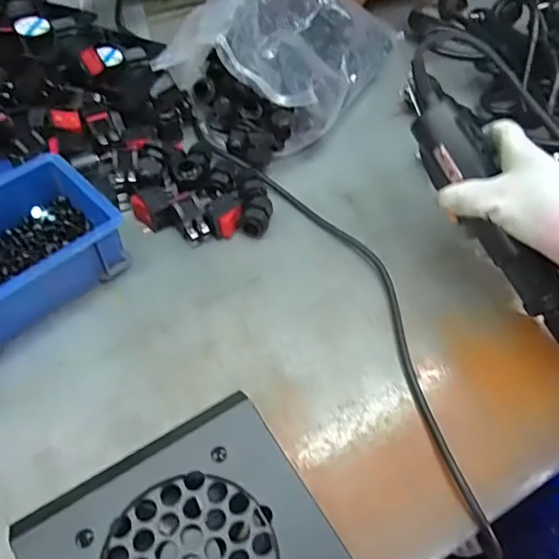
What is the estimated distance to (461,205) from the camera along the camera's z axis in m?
0.369

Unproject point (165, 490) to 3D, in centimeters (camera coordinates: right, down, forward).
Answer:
(-6.5, 12.0, 30.6)

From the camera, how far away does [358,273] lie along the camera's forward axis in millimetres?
424

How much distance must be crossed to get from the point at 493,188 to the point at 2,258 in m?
0.361

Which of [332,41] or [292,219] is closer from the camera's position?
[292,219]

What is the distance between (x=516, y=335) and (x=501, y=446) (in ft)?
0.274

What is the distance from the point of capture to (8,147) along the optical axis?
462 mm

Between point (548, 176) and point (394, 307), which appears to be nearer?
point (548, 176)

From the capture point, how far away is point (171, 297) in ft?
1.356

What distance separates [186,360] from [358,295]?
139 mm

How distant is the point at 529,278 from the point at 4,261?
398 mm

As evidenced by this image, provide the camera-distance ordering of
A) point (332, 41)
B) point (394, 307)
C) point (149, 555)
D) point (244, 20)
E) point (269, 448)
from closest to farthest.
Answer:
1. point (149, 555)
2. point (269, 448)
3. point (394, 307)
4. point (244, 20)
5. point (332, 41)

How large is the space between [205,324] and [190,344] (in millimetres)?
19

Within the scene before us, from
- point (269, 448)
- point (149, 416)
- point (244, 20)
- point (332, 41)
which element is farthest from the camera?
point (332, 41)

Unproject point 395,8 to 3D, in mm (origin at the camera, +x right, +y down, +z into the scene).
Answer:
(150, -348, 680)

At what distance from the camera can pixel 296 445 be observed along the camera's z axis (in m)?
0.348

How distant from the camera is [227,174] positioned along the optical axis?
0.461 meters

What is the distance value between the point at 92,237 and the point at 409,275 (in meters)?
0.242

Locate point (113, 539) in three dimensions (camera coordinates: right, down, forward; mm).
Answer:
(-90, 141, 292)

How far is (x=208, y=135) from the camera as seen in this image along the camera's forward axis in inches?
20.14

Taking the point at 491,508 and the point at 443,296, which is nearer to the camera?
the point at 491,508

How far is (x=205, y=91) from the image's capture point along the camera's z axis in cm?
50.0

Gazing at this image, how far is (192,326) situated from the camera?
1.307ft
